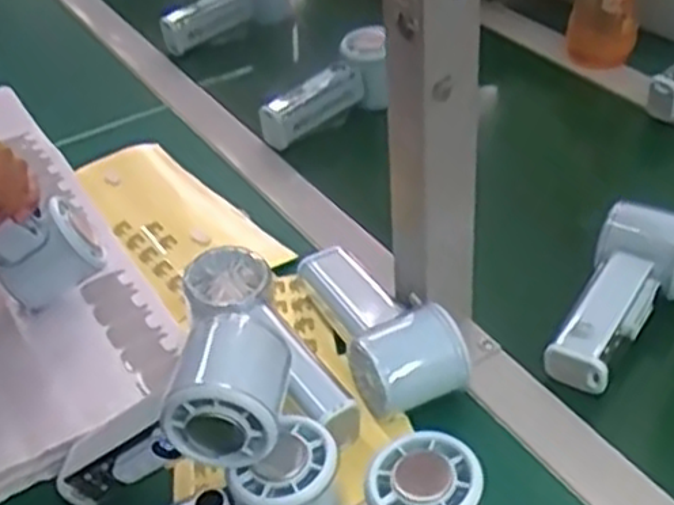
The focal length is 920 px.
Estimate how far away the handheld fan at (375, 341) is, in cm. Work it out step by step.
Opposite edges: (337, 246), (420, 406)
Real size ~ 11.6 cm
Size in the image = sqrt((420 - 337)**2 + (406 - 246)**2) = 180 px
Distance = focal length * real size / size in the image = 920 * 11.6 / 180 = 59.3 cm
